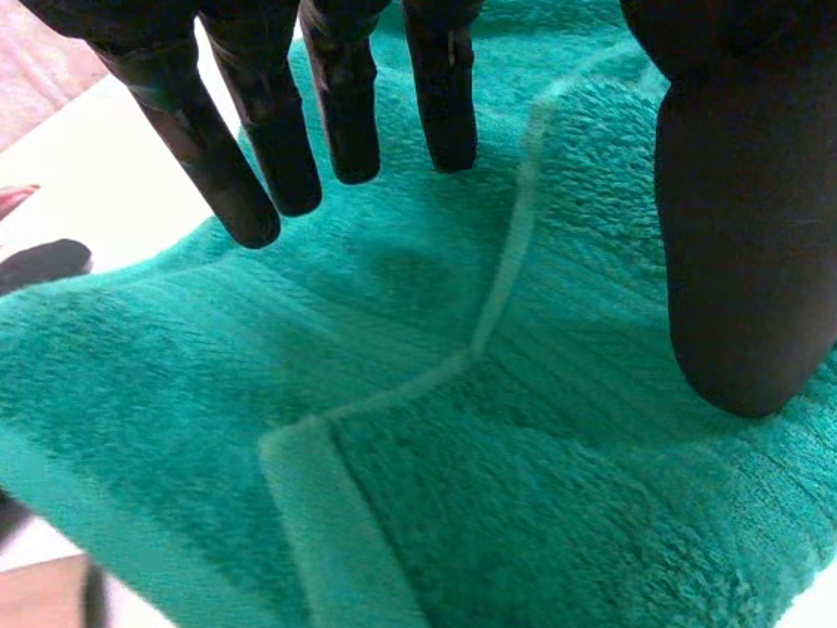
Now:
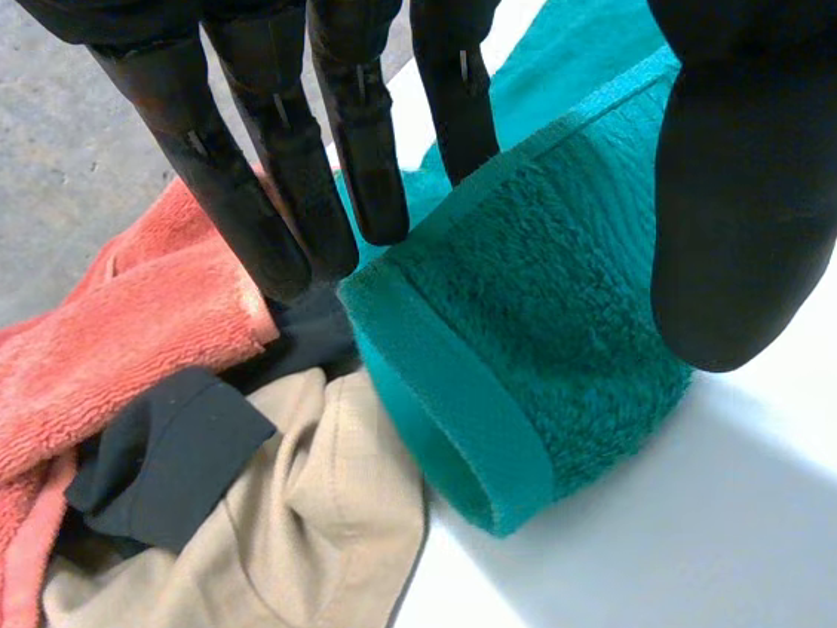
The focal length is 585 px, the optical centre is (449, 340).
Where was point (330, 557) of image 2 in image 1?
out of view
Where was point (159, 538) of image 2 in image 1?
out of view
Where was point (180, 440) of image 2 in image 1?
out of view
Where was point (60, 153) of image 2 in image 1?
out of view
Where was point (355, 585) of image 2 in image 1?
out of view
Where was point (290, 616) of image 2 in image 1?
out of view
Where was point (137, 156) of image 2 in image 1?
out of view
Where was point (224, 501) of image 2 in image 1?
out of view
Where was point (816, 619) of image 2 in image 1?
out of view
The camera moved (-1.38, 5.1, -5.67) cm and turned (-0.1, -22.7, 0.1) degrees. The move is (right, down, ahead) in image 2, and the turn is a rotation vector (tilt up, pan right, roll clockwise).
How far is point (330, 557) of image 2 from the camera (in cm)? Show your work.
Match in image 1: out of view, so can't triangulate
Estimated depth ~ 19.6 cm
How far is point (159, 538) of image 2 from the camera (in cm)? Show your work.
Match in image 1: out of view, so can't triangulate
Estimated depth ~ 21.8 cm
